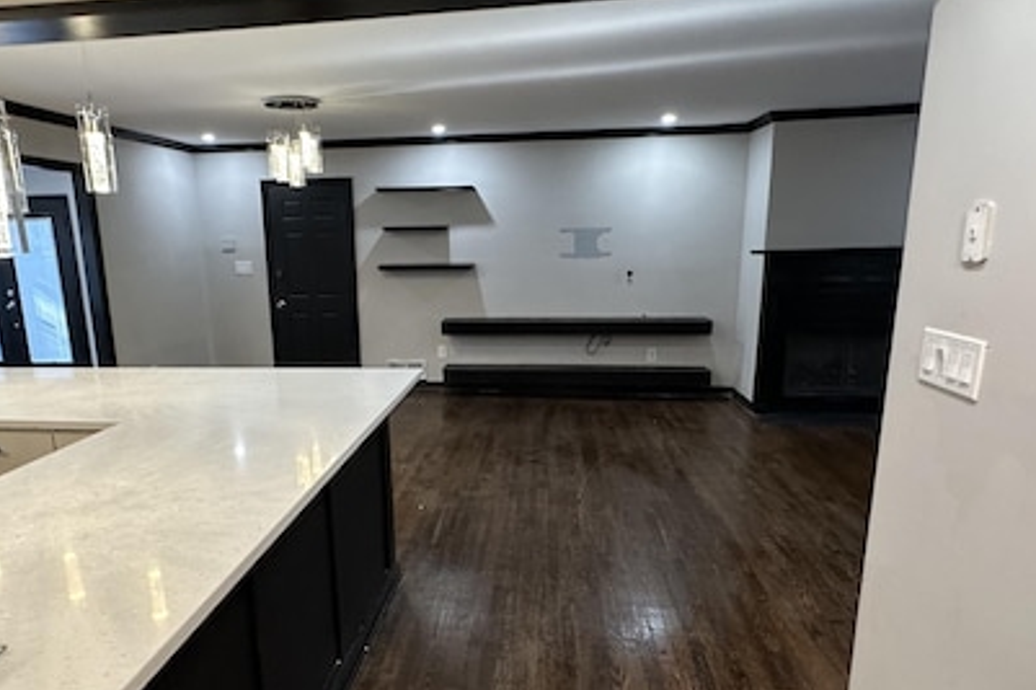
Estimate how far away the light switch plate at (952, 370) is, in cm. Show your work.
Edges: (918, 358), (984, 371)
Physical size ~ 14.3 cm
Size in pixels = sqrt((984 - 918)**2 + (371 - 358)**2) = 67 px
Focal length ~ 670 px
Distance = focal length * physical size / size in pixels = 670 * 14.3 / 67 = 143.0 cm
